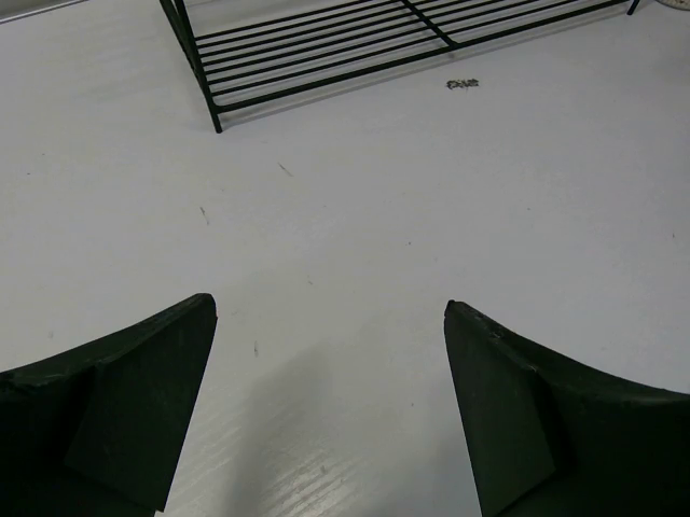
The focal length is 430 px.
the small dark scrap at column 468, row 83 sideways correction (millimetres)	right by 108
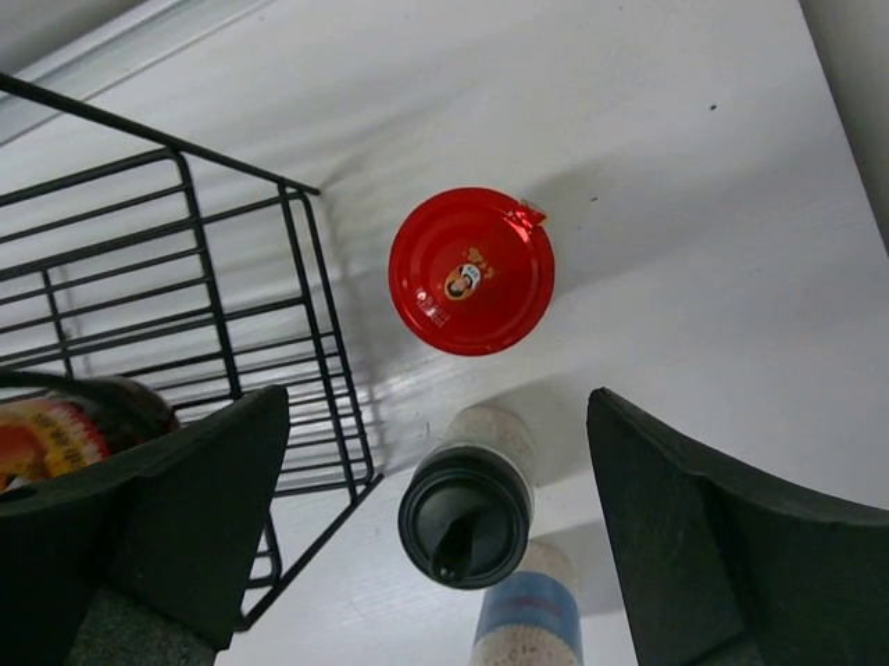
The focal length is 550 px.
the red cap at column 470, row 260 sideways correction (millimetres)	right by 10
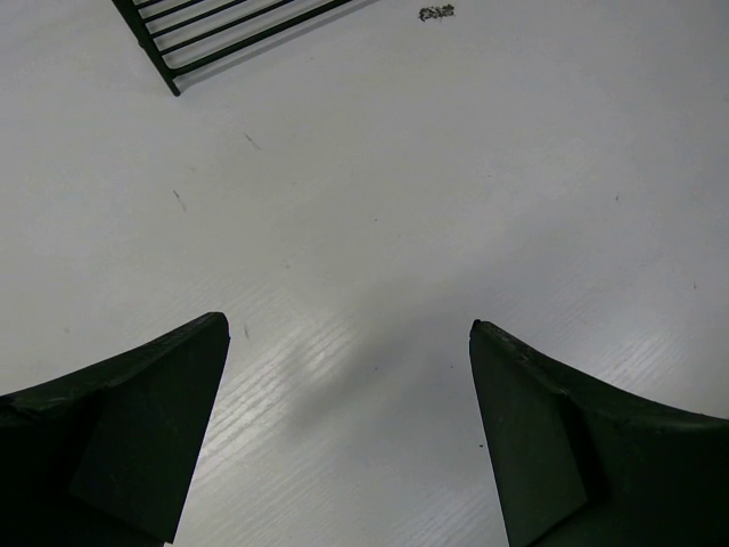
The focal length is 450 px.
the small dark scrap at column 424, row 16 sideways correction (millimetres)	right by 49
